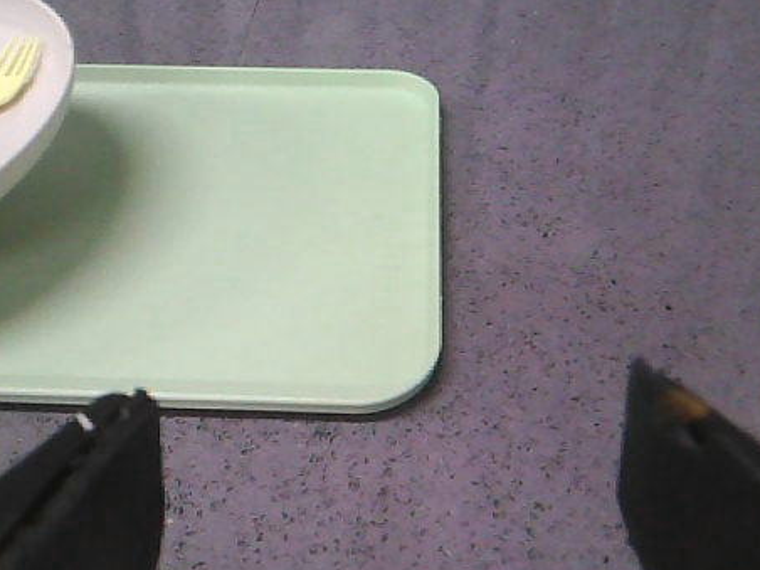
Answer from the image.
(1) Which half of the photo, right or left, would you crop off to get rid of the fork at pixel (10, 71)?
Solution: left
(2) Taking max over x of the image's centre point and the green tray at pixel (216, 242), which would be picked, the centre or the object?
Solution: the centre
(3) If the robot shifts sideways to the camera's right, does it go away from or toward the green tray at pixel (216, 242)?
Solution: away from
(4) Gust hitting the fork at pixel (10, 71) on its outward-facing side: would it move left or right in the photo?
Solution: right
